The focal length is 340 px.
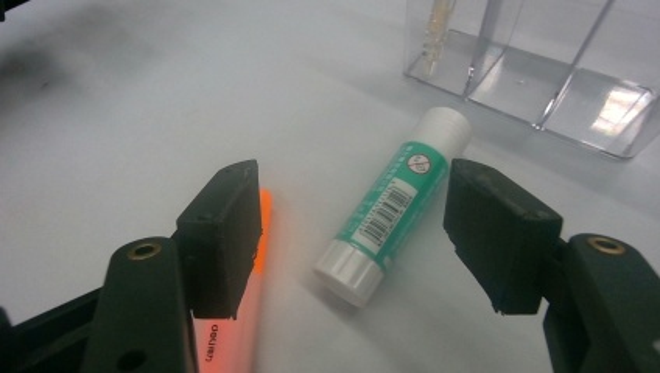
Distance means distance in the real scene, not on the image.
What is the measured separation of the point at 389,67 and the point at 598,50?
0.411 feet

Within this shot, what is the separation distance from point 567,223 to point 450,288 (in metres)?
0.061

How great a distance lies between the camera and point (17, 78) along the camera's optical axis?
0.257m

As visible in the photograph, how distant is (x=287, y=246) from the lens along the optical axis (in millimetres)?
157

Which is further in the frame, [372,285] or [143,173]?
[143,173]

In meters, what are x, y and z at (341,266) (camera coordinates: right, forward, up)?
(0.004, 0.123, -0.029)

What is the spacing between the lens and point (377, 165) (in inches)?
6.92

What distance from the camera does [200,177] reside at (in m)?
0.185

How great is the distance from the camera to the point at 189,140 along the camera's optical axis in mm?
201

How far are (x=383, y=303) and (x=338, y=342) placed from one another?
0.023 meters

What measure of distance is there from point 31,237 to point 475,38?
246mm

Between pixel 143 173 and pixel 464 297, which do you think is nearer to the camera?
pixel 464 297

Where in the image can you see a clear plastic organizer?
(537,66)

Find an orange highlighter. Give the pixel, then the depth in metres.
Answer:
(234, 344), 0.123 metres

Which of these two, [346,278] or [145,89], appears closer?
[346,278]

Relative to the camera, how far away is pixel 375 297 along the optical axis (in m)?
0.139

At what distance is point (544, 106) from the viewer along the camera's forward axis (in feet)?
0.594

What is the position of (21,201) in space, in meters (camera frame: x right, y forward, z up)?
(-0.174, 0.189, -0.008)

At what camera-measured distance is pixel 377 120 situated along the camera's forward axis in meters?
0.193
